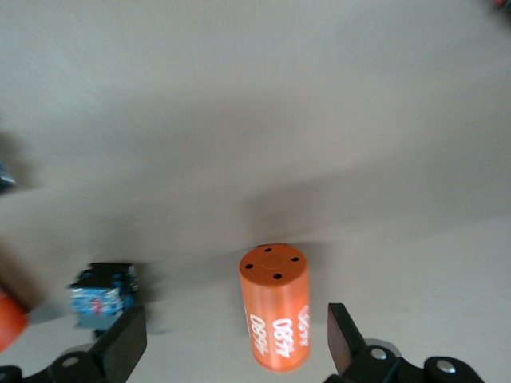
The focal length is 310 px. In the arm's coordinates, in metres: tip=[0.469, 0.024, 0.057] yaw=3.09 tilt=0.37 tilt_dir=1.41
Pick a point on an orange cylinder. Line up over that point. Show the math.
Orange cylinder: pixel (274, 270)
Going straight down, the gripper lands at: (246, 250)
Gap right in the picture ≈ 0.019 m
Gap up in the picture ≈ -0.004 m
Picture right, in the arm's axes = (cos(yaw), sin(yaw)) = (cos(3.09), sin(3.09)) = (-0.999, 0.052)
Picture up, in the arm's axes = (-sin(yaw), cos(yaw)) = (-0.052, -0.999)
Move = gap right × picture right + gap up × picture up = 0.019 × (-0.999, 0.052) + (-0.004) × (-0.052, -0.999) = (-0.019, 0.005) m
New position = tip + move = (0.469, 0.024) + (-0.019, 0.005) = (0.450, 0.029) m
Distance to move = √((-0.019)² + 0.005²) = 0.01965 m
Lined up already (within 0.02 m)? 0.01965 < 0.02, so yes
